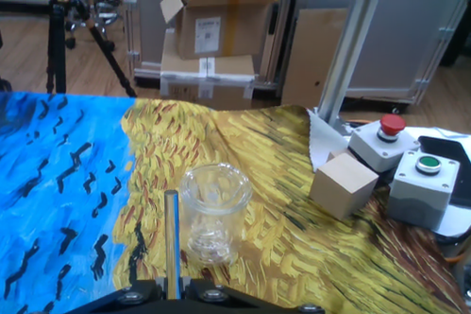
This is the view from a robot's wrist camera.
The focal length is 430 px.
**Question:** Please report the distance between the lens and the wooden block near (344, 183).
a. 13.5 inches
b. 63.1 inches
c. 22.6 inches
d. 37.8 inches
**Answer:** c. 22.6 inches

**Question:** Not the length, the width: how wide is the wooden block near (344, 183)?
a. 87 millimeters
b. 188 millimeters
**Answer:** a. 87 millimeters

